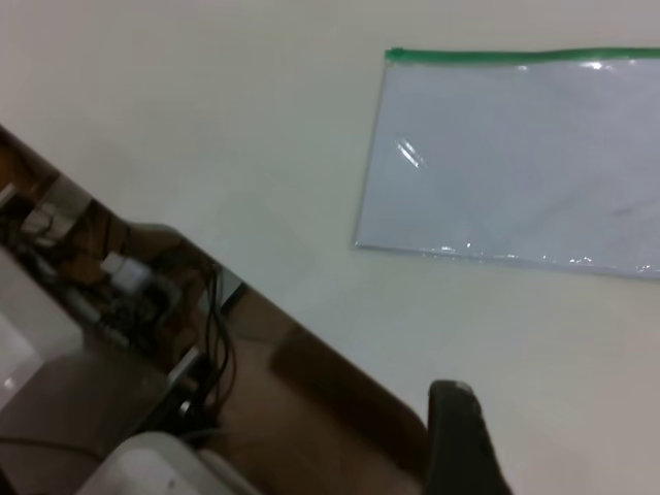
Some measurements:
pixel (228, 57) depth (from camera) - 68 cm
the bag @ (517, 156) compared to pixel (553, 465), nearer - Pixel (553, 465)
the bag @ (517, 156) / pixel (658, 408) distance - 23 cm
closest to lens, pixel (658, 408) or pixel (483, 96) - Pixel (658, 408)
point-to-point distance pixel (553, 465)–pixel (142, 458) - 58 cm
